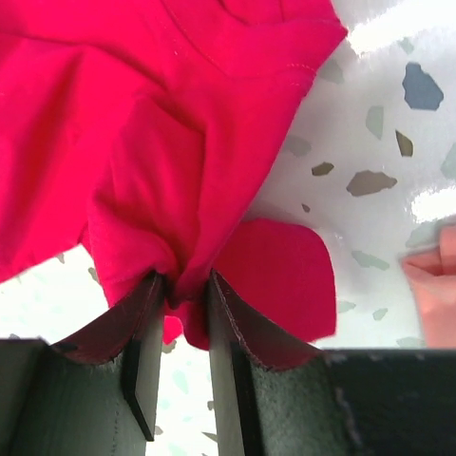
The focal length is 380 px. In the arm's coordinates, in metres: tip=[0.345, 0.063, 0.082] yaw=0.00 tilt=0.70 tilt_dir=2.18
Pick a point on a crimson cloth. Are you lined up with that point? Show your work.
Crimson cloth: at (161, 209)
Spot straight below the gripper: (183, 278)
Gap right in the picture: about -0.018 m
Gap up in the picture: about 0.023 m
Picture right, in the arm's axes = (cos(yaw), sin(yaw)) = (cos(0.00), sin(0.00)) = (1.000, 0.000)
Picture up, in the arm's axes = (-sin(yaw), cos(yaw)) = (0.000, 1.000)
Move = gap right * picture right + gap up * picture up = -0.018 * (1.000, 0.000) + 0.023 * (0.000, 1.000) = (-0.018, 0.023) m
Target = tip + move = (0.345, 0.063) + (-0.018, 0.023) = (0.327, 0.086) m
Distance to move = sqrt((-0.018)^2 + 0.023^2) = 0.029 m
Lined up (within 0.02 m)? 0.029 >= 0.02, so no
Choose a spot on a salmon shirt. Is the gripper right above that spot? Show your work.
Salmon shirt: at (451, 284)
Spot straight below the gripper: (183, 278)
Gap right in the picture: about 0.099 m
Gap up in the picture: about -0.005 m
Picture right, in the arm's axes = (cos(yaw), sin(yaw)) = (cos(0.00), sin(0.00)) = (1.000, 0.000)
Picture up, in the arm's axes = (-sin(yaw), cos(yaw)) = (0.000, 1.000)
Move = gap right * picture right + gap up * picture up = 0.099 * (1.000, 0.000) + (-0.005) * (0.000, 1.000) = (0.099, -0.005) m
Target = tip + move = (0.345, 0.063) + (0.099, -0.005) = (0.444, 0.058) m
Distance to move = sqrt(0.099^2 + (-0.005)^2) = 0.099 m
Lined up (within 0.02 m)? 0.099 >= 0.02, so no
